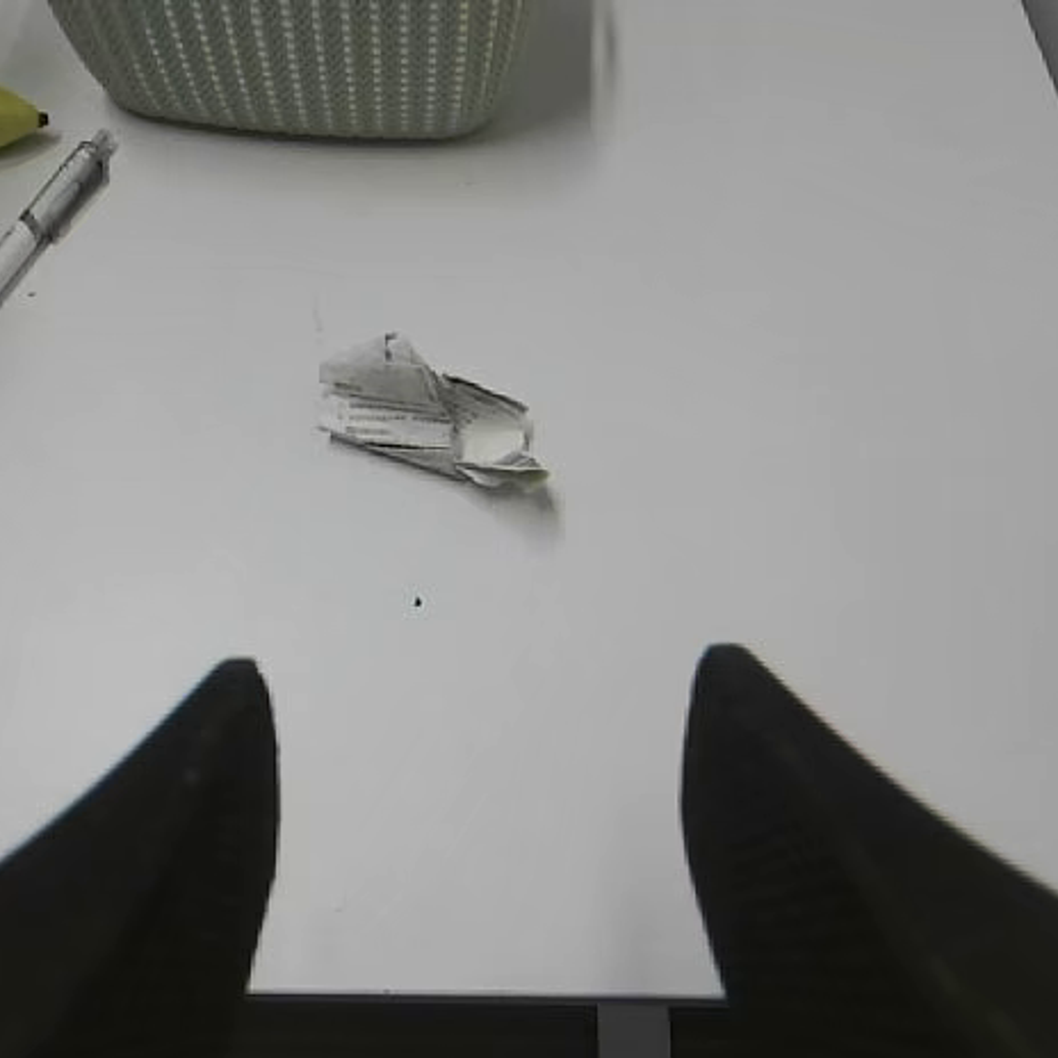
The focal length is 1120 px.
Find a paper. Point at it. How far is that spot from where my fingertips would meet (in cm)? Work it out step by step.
Where the fingertips would meet: at (485, 739), depth ≈ 12.1 cm
Paper: at (427, 416), depth ≈ 38.4 cm
Ahead = object depth − fingertip depth = 38.4 − 12.1 = 26.3 cm
Right of the fingertips ≈ -2.3 cm
Down from the fingertips ≈ -5.6 cm
Total distance = √(ahead² + right² + down²) = √(26.3² + (-2.3)² + (-5.6)²) = 27.0 cm
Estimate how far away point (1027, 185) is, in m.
0.472
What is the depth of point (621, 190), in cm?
46.5
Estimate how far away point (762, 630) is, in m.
0.361
